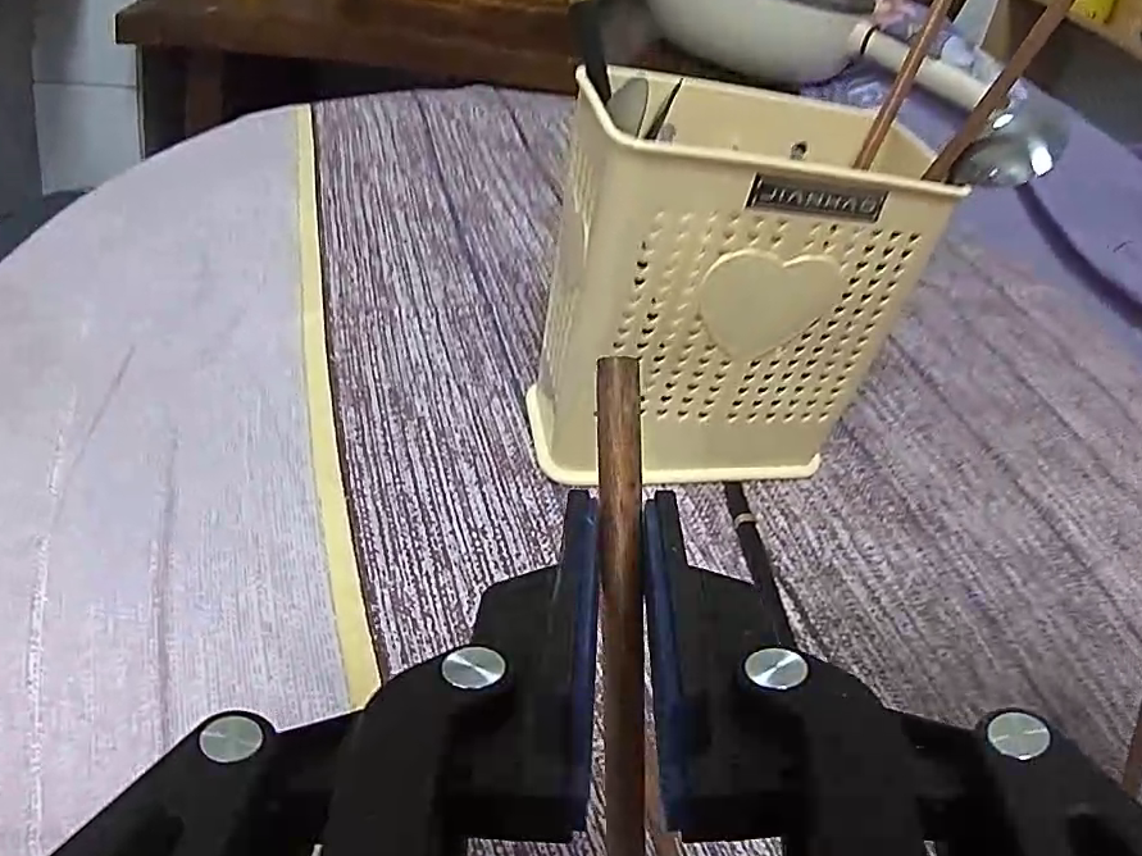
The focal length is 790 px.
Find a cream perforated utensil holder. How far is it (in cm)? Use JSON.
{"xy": [720, 305], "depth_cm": 28.0}
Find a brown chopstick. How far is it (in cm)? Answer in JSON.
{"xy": [618, 433], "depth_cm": 12.0}
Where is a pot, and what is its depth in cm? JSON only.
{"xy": [759, 4], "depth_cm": 79.2}
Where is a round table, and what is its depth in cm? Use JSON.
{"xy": [105, 446], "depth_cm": 27.2}
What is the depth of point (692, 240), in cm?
25.9
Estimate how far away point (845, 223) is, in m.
0.268
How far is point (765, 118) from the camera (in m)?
0.312
